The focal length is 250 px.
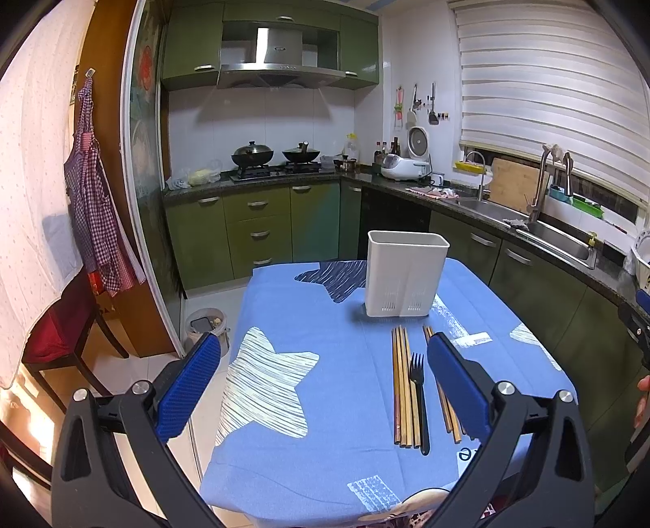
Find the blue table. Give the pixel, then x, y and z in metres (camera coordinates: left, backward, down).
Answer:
(317,427), at (0.007, -0.276, 0.209)

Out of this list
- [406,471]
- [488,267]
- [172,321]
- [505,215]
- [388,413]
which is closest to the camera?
[406,471]

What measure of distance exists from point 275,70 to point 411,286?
1.722 meters

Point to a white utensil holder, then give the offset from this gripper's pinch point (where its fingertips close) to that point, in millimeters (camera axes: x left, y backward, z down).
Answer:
(404, 280), offset (-148, -305, -8)

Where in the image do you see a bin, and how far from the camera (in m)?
(207, 325), 1.265 m

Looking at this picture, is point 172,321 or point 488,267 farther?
point 172,321

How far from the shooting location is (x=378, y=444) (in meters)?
0.249

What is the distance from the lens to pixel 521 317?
0.742 m

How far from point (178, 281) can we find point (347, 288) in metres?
1.479

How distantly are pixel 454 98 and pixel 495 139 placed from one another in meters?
0.410

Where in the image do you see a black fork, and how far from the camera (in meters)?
[419, 390], 0.317 meters

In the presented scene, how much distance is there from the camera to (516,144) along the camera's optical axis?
1036mm

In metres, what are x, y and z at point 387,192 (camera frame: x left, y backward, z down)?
(-0.373, -1.371, -0.423)

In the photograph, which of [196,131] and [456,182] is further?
[196,131]

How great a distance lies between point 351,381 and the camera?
345 millimetres

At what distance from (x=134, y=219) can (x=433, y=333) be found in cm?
112.4

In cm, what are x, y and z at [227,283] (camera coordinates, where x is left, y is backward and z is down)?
(72.3, -180.9, 13.5)

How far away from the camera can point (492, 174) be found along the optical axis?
1223 mm

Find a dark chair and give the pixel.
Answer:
[61, 337]

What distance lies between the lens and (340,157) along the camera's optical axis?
6.734ft

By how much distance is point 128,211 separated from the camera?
806mm

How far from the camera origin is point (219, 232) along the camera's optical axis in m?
1.593
